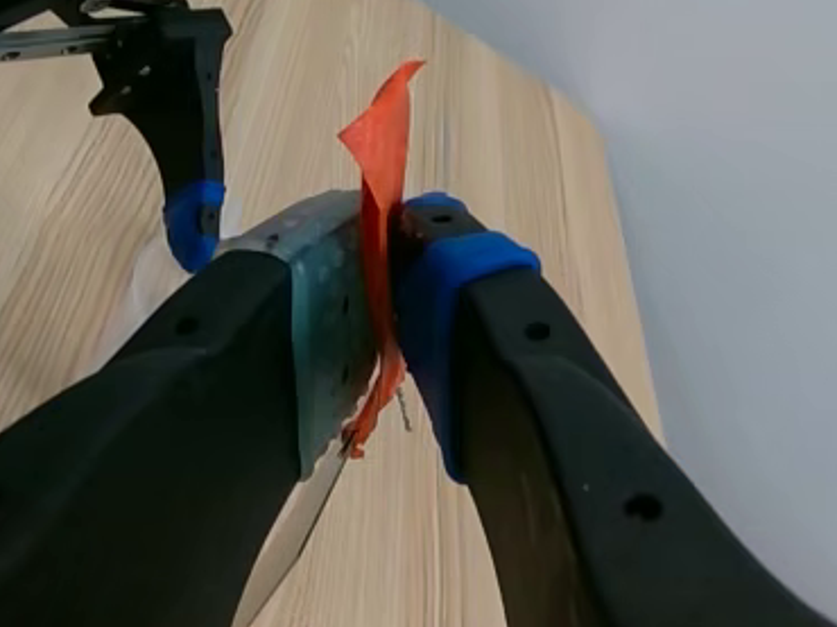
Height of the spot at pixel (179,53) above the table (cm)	20.1
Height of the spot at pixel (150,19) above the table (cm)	20.3
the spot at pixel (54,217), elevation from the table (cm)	0.0
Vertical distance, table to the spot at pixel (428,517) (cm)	0.0
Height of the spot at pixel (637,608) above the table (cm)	35.0
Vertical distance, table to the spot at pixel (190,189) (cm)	17.7
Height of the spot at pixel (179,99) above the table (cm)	18.9
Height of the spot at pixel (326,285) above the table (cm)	31.5
